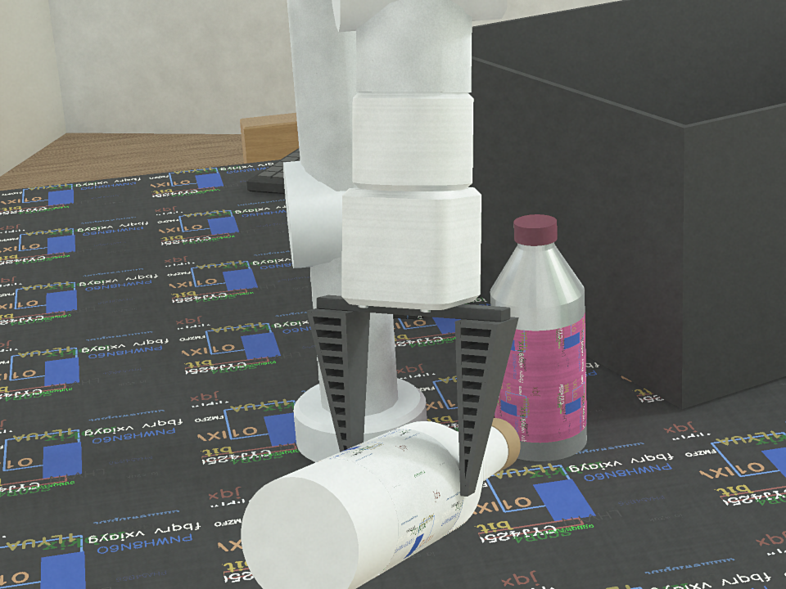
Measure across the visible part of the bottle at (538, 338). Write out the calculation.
Actual span ~ 17.8 cm
Edge pixels: (534, 214), (543, 460)
Apparent span = sqrt((543 - 534)**2 + (460 - 214)**2) = 246 px
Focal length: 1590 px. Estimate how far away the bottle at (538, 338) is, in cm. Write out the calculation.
Depth = focal length * actual span / apparent span = 1590 * 17.8 / 246 = 115.0 cm
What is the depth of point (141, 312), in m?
1.462
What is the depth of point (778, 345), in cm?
123.1
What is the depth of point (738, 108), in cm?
166.2
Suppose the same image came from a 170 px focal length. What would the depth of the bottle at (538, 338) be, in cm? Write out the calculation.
Depth = focal length * actual span / apparent span = 170 * 17.8 / 246 = 12.3 cm
